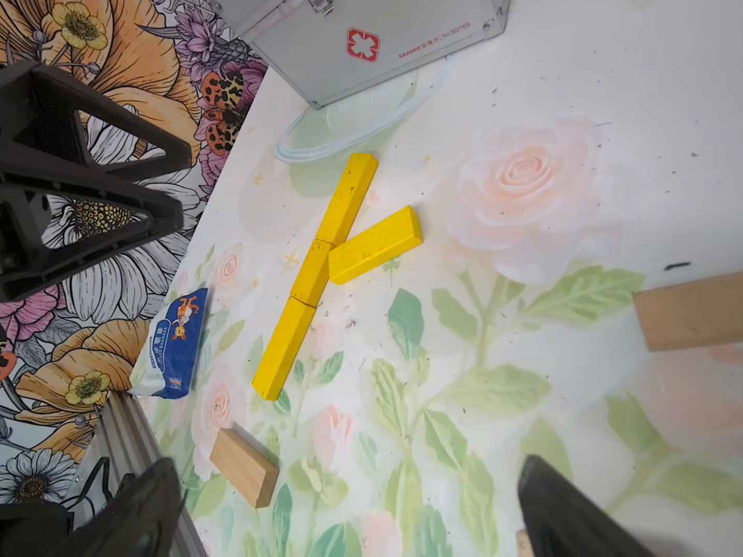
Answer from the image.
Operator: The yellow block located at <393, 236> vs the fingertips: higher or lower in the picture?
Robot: higher
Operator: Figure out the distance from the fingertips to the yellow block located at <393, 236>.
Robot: 0.213 m
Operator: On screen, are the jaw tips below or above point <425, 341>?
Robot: below
